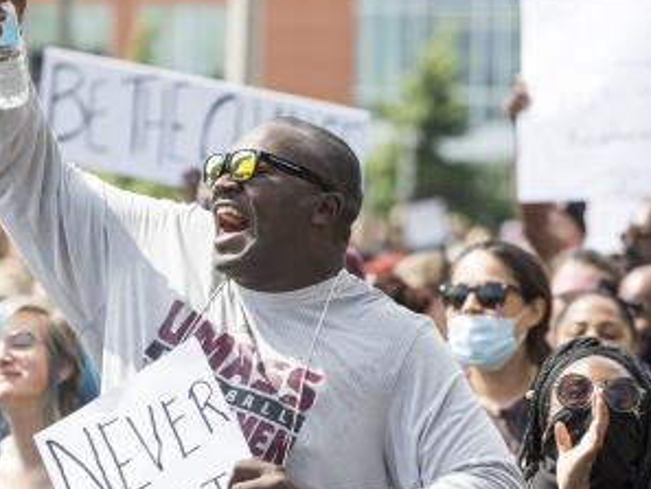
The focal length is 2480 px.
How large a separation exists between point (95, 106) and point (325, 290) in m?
5.17

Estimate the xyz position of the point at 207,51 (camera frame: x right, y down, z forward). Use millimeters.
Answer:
(-2740, -4467, 57474)

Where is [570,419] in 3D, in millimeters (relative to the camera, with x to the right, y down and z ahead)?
(516, 369, 5241)

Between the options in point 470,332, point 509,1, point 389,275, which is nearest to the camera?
point 470,332

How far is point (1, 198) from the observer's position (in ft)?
15.3

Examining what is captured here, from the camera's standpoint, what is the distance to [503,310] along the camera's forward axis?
6893mm

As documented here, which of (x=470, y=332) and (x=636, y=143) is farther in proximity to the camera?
(x=636, y=143)

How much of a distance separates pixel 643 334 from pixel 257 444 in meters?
3.34

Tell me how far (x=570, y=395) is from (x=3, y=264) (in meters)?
4.70

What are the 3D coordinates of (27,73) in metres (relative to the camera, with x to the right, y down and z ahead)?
(-0.56, -0.32, 4.66)

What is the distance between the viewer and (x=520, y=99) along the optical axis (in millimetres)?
10248

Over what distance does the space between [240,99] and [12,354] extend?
2.90 metres

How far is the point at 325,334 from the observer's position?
14.7 ft

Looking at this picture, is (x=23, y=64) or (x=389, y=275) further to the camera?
(x=389, y=275)

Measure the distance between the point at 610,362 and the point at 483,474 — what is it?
1042 mm

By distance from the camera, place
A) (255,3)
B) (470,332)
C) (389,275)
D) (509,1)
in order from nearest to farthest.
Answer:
(470,332) → (389,275) → (255,3) → (509,1)

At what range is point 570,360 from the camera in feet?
17.8

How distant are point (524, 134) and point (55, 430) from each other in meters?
5.94

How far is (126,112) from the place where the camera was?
960cm

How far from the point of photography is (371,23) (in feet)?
189

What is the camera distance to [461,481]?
4.37 metres

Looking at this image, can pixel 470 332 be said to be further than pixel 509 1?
No

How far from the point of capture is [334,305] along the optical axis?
454 centimetres
